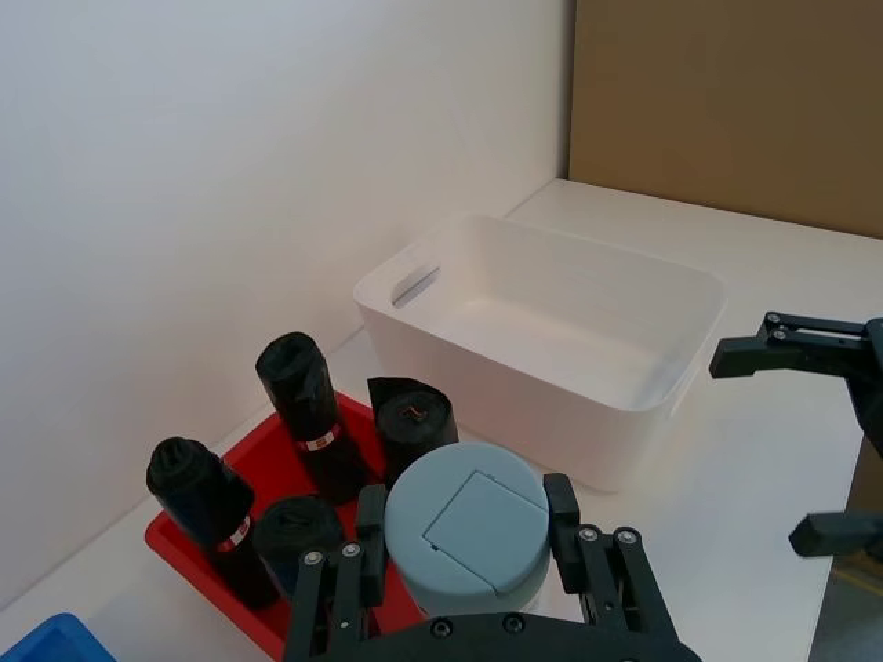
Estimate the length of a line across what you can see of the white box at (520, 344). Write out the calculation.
True span: about 21.8 cm
Edges: (482, 434), (568, 236)
Span in pixels = sqrt((568 - 482)^2 + (434 - 236)^2) = 216 px
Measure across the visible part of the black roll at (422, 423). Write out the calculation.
True span: about 4.3 cm
Edges: (378, 433), (452, 418)
Span in pixels = sqrt((452 - 378)^2 + (433 - 418)^2) = 76 px
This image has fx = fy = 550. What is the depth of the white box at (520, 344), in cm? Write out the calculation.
Depth = focal length * true span / span in pixels = 550 * 21.8 / 216 = 55.5 cm
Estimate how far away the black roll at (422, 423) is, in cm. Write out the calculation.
Depth = focal length * true span / span in pixels = 550 * 4.3 / 76 = 31.1 cm
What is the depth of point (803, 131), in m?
0.693
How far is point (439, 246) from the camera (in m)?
0.605
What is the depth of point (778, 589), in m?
0.377
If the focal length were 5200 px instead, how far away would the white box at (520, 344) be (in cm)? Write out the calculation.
Depth = focal length * true span / span in pixels = 5200 * 21.8 / 216 = 524.8 cm
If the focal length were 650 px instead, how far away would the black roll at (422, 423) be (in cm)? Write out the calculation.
Depth = focal length * true span / span in pixels = 650 * 4.3 / 76 = 36.8 cm
